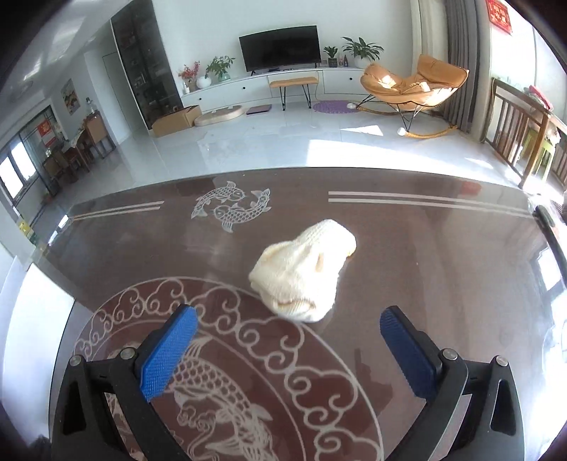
The photo places point (240, 287) at a depth of 0.198 metres.
Point (437, 120) has a depth from the camera of 1.521 metres.
The distance from the camera to point (120, 216) is 0.320 metres.
Along the camera's viewing axis, point (417, 303) is 0.161 metres out.
Point (172, 189) is at a depth of 0.333 metres.
The z-distance from the camera to point (380, 301) is 0.169 metres.
The depth of point (180, 184) is 0.337 metres.
